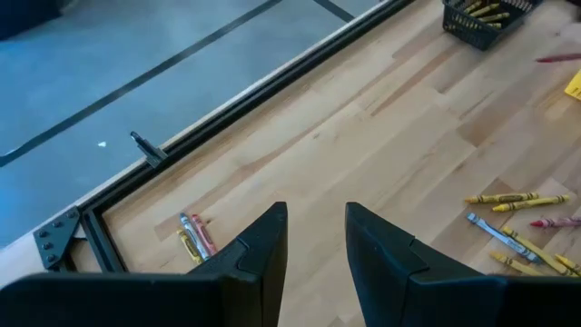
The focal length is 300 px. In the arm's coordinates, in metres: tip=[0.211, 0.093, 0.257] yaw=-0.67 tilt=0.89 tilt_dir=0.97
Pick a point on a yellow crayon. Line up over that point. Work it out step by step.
Yellow crayon: pixel (559, 199)
Where the gripper would land: (321, 301)
Gap right in the picture: about 0.301 m
Gap up in the picture: about 0.110 m
Picture right, in the arm's axes = (cos(yaw), sin(yaw)) = (cos(-0.67), sin(-0.67)) = (0.784, -0.621)
Picture up, in the arm's axes = (-sin(yaw), cos(yaw)) = (0.621, 0.784)
Move = gap right * picture right + gap up * picture up = 0.301 * (0.784, -0.621) + 0.110 * (0.621, 0.784) = (0.304, -0.101) m
Target = tip + move = (0.211, 0.093) + (0.304, -0.101) = (0.515, -0.008) m
Distance to move = sqrt(0.304^2 + (-0.101)^2) = 0.320 m
Lined up before the move (within 0.02 m)? 0.320 >= 0.02, so no
